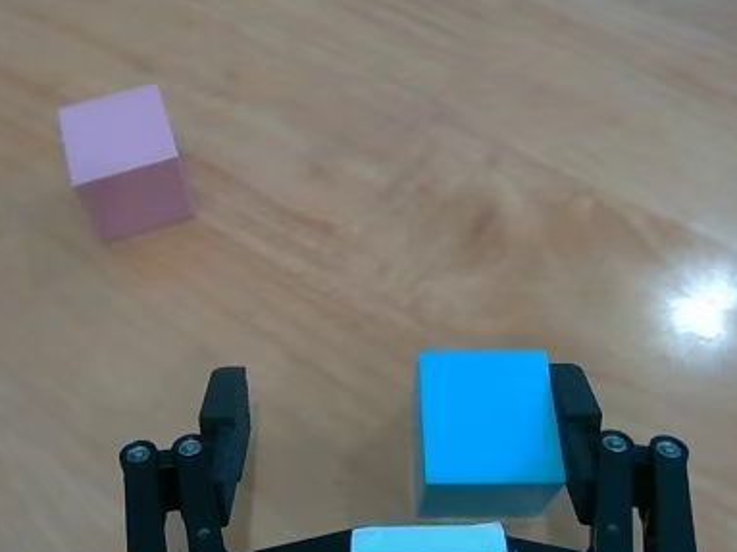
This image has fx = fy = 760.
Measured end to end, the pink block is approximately 4.1 centimeters.
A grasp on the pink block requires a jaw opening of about 2.9 centimeters.
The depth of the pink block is 20.8 centimeters.
